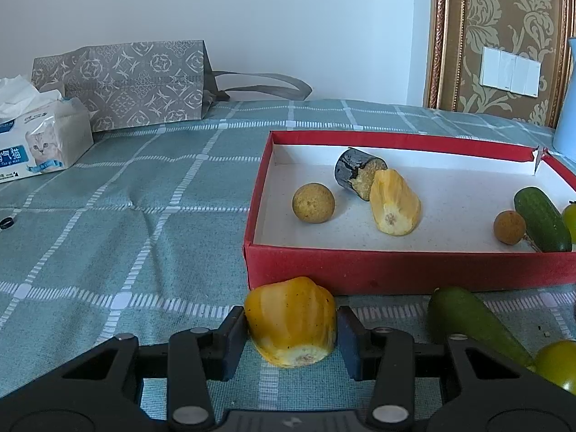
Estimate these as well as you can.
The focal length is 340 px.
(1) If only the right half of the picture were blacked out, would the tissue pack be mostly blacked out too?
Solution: no
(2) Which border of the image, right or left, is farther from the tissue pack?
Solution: right
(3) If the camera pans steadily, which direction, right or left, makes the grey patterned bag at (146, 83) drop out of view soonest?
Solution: right
